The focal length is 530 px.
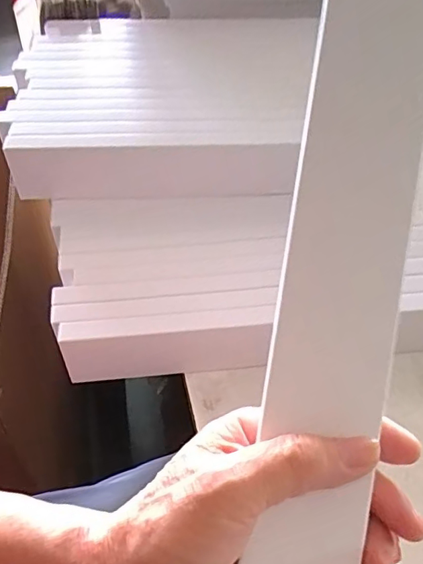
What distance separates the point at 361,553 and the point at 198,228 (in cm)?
30.1

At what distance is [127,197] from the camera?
0.484 m

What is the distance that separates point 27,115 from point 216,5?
28.3cm

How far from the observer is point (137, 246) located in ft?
1.458

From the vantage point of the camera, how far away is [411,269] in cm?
42.1

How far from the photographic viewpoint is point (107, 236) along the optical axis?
455mm

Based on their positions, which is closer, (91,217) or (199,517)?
(199,517)

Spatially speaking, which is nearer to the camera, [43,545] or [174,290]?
[43,545]

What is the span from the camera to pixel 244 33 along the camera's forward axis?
1.973ft

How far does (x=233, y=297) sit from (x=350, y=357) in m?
0.179

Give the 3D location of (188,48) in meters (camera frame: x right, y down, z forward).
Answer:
(-0.024, -0.237, 0.582)

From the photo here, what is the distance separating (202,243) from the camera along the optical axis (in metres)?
0.442

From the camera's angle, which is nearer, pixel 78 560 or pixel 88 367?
pixel 78 560

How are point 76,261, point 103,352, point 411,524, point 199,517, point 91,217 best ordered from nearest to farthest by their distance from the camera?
point 199,517 → point 411,524 → point 103,352 → point 76,261 → point 91,217

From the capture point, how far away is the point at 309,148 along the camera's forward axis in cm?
24.8

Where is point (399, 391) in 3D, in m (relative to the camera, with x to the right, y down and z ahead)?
(0.145, 0.084, 0.401)

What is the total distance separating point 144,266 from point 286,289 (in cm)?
20.7

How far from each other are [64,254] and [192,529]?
0.959ft

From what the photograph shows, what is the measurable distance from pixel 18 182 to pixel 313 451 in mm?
364

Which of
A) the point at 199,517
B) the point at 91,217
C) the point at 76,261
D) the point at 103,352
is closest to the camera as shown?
the point at 199,517

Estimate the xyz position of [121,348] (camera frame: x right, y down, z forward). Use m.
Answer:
(-0.065, 0.049, 0.381)

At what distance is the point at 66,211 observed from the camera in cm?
47.5

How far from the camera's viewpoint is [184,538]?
19.0 cm
